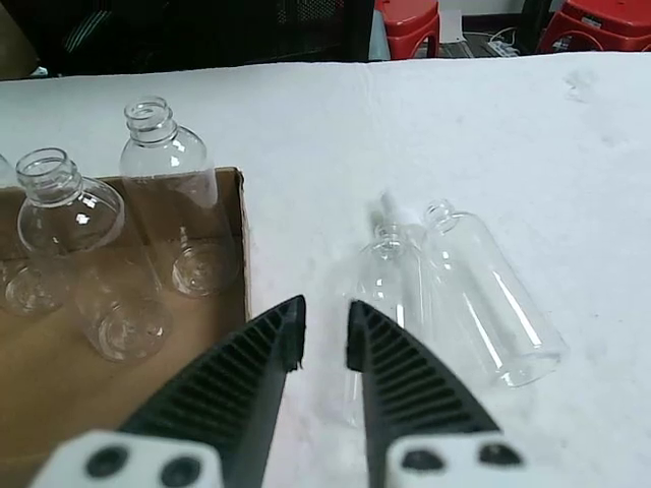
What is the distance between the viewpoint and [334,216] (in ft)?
1.095

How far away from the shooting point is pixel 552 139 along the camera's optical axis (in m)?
0.395

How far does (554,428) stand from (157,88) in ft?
1.432

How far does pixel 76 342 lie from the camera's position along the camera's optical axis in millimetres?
254

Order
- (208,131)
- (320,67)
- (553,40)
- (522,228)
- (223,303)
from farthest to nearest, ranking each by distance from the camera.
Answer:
(553,40) > (320,67) > (208,131) > (522,228) > (223,303)

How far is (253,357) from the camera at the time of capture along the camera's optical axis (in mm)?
107

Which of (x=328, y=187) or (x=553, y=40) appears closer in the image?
(x=328, y=187)

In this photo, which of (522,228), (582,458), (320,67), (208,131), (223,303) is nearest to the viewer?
(582,458)

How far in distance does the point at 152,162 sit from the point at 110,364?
11.3 cm

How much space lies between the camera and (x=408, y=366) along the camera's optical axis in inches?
4.09

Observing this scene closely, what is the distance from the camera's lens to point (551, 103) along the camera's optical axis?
432 mm

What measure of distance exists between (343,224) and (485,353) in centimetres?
12.9

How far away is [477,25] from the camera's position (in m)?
2.063

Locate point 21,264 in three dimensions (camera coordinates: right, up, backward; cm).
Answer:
(-17.7, -1.2, -26.2)

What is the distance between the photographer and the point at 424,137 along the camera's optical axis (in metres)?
0.397

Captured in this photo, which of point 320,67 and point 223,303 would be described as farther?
point 320,67

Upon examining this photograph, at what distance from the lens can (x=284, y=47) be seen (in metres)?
0.609

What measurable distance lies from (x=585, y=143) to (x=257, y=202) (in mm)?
280

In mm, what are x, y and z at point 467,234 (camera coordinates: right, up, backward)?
(95, 7, -323)

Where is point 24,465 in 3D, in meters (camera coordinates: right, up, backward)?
(-0.142, -0.102, -0.210)

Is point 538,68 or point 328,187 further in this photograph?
point 538,68

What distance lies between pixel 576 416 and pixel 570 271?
0.100 meters
